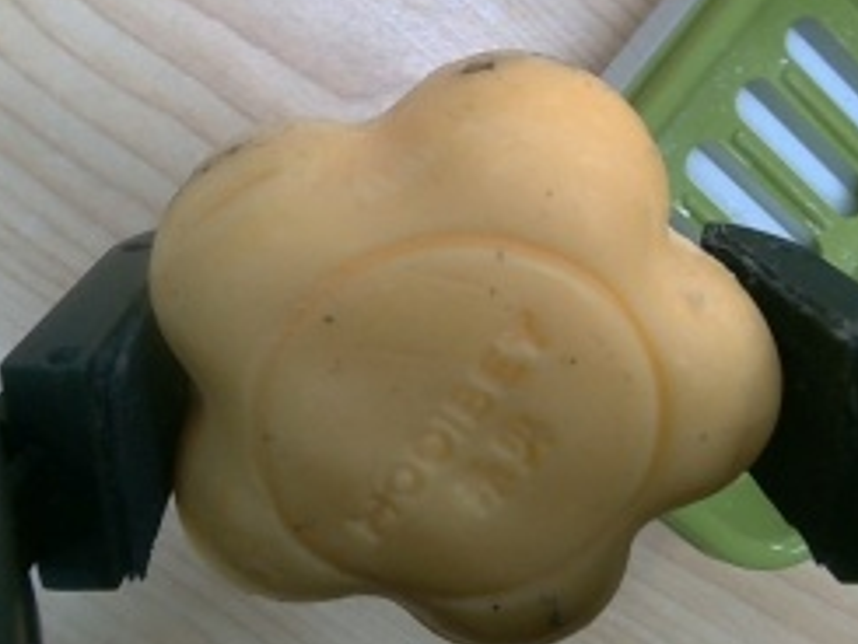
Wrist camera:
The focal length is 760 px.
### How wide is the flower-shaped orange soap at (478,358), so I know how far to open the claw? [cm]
About 5.3 cm

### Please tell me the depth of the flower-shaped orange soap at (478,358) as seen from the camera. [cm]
About 6.0 cm

